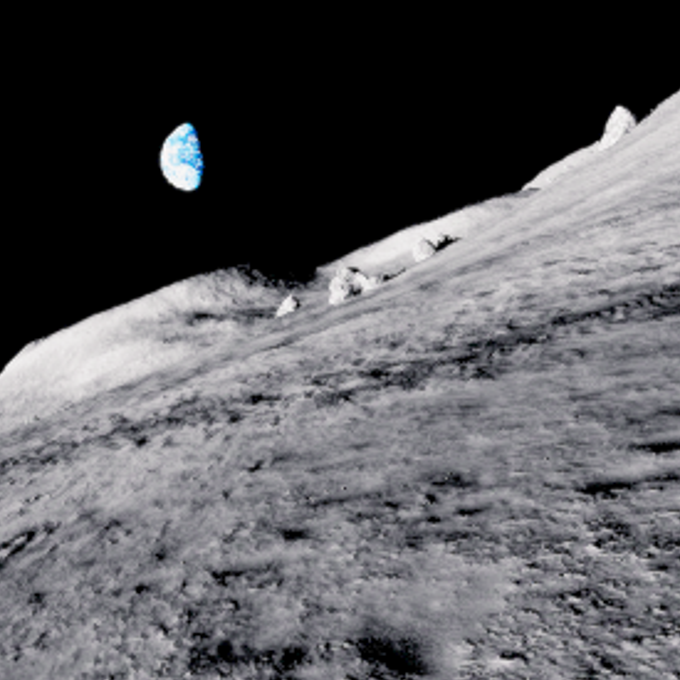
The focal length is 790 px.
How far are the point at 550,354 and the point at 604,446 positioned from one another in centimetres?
718

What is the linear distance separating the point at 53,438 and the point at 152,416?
14.6m

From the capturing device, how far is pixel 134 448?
85.3ft

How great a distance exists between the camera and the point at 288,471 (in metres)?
14.0

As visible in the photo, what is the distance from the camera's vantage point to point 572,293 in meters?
25.4

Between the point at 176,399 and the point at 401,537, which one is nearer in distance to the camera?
the point at 401,537

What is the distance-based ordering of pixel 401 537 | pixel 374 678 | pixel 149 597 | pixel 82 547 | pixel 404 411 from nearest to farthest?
pixel 374 678
pixel 401 537
pixel 149 597
pixel 82 547
pixel 404 411

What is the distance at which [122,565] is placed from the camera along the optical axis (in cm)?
1134

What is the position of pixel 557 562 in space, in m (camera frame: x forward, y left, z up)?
(7.00, -1.61, -1.74)

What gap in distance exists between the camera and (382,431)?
14731 millimetres

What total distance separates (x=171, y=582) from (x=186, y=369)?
215ft

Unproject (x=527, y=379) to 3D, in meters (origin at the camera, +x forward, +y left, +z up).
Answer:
(14.98, -3.06, -0.63)

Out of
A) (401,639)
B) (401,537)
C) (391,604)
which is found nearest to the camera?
(401,639)

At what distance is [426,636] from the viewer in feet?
20.9

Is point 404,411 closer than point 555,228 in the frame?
Yes

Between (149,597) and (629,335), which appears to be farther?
(629,335)

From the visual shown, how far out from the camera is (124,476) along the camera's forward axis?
801 inches

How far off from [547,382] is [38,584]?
28.9 feet

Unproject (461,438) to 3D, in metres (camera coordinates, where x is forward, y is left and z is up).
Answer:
(12.23, -1.57, -1.38)

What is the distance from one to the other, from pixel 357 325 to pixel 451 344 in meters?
19.0

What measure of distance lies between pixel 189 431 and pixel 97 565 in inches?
537

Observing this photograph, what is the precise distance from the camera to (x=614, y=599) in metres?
6.13

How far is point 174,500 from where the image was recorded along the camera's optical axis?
14811 mm
